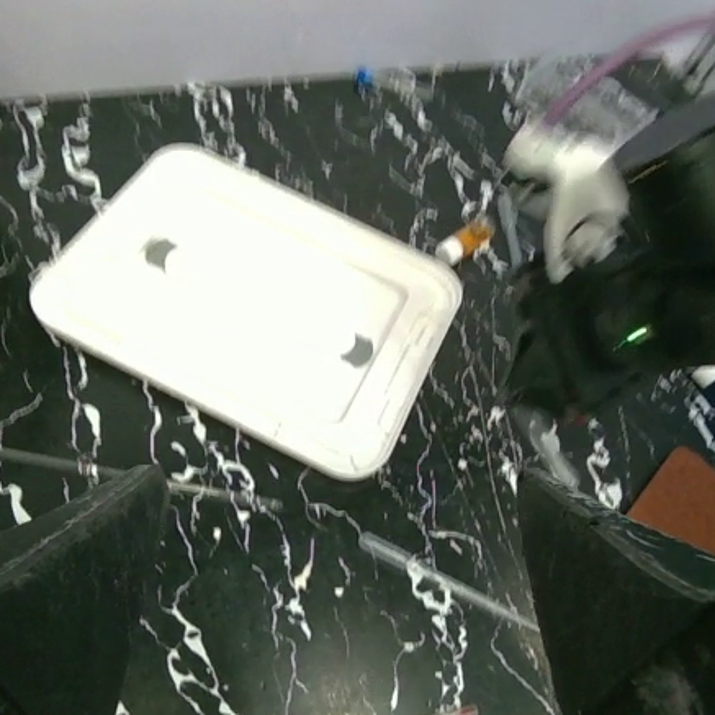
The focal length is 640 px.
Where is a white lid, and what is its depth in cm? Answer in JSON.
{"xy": [257, 303], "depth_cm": 51.6}
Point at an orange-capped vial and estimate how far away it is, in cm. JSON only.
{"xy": [465, 241], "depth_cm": 58.1}
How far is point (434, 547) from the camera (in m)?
0.452
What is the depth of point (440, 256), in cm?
56.6
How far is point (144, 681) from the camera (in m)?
0.381
